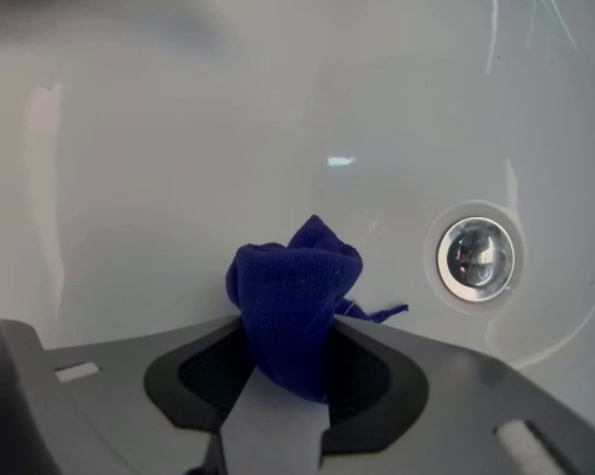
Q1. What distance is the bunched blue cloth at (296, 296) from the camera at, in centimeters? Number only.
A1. 7.4

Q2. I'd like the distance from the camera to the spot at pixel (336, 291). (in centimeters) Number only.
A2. 7.9

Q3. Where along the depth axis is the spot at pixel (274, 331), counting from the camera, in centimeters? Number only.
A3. 7.5

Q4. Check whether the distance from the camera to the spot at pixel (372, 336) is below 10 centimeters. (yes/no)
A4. Yes.

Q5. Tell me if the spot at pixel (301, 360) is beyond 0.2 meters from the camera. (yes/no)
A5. No.

